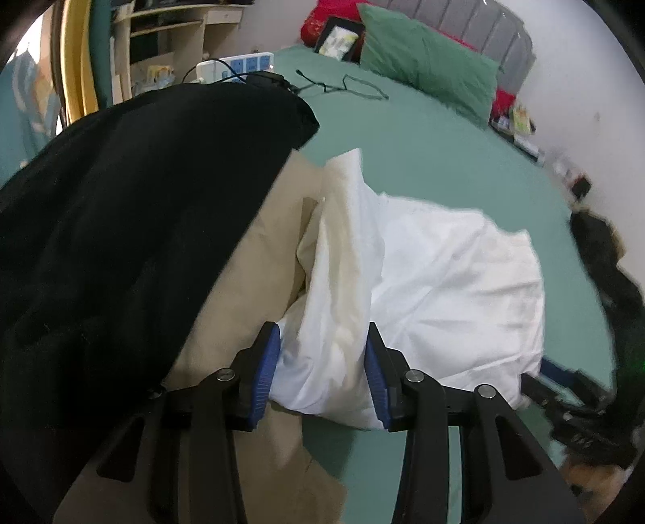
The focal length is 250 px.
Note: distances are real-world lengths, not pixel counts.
**Question:** Calculate the distance from point (506, 360) to point (163, 329). Answer in a sentence.
**Answer:** The 3D distance between point (506, 360) and point (163, 329) comes to 0.208 m.

**Question:** Calculate the distance from point (394, 390) to point (304, 107). Answer in a sentence.
**Answer:** The 3D distance between point (394, 390) and point (304, 107) comes to 0.181 m.

**Question:** Calculate the distance from point (317, 105) to point (417, 66). Answer in a sentence.
**Answer:** The 3D distance between point (317, 105) and point (417, 66) comes to 0.710 m.

**Question:** Check which of point (417, 66) and point (394, 390) is farther from the camera. Answer in a sentence.
**Answer:** Of point (417, 66) and point (394, 390), the more distant from the viewpoint is point (417, 66).

**Question:** What's the camera depth reading for point (354, 198)? Answer in a sentence.
**Answer:** The distance between the lens and point (354, 198) is 0.120 m.

**Question:** Tell me the depth offset from point (163, 329) to point (506, 360). Answer in a sentence.
**Answer:** Taking point (163, 329) as the reference, point (506, 360) is farther away by 0.056 m.

